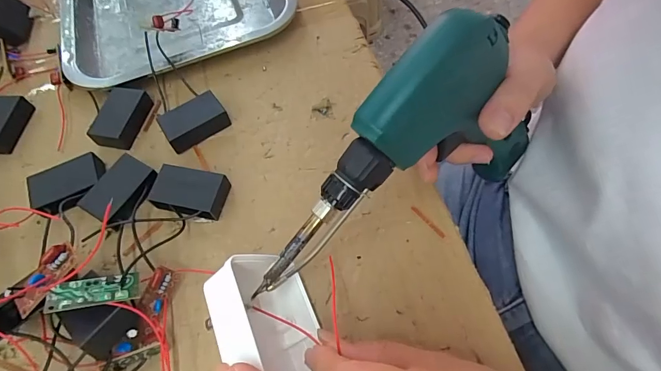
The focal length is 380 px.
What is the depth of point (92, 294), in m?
0.203
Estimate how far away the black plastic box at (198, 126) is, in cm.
29.3
